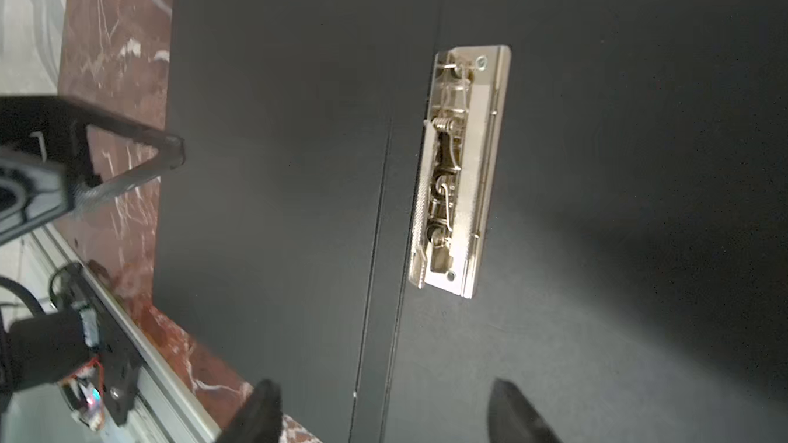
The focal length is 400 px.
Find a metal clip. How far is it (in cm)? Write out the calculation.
Pixel: (470, 71)
Endpoints: (420, 162), (492, 173)
Apparent size = sqrt((492 - 420)**2 + (173 - 162)**2) = 73 px
Physical size ~ 3.2 cm
Distance = focal length * physical size / apparent size = 400 * 3.2 / 73 = 17.5 cm
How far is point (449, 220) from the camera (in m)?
0.17
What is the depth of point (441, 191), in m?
0.17
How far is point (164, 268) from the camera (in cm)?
33.4
